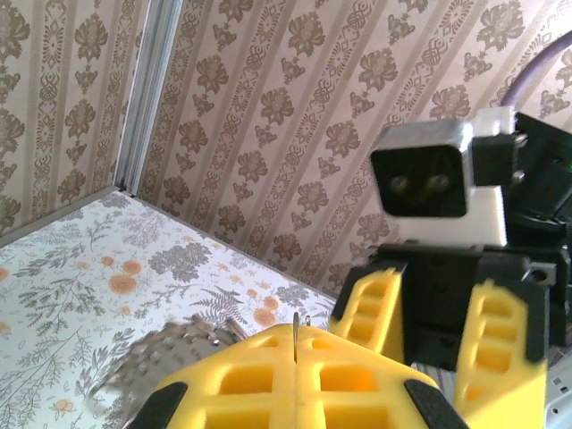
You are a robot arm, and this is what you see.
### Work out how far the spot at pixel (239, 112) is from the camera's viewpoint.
0.689 m.

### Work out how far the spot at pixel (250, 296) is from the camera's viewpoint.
0.639 m.

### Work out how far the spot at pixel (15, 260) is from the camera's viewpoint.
0.499 m.

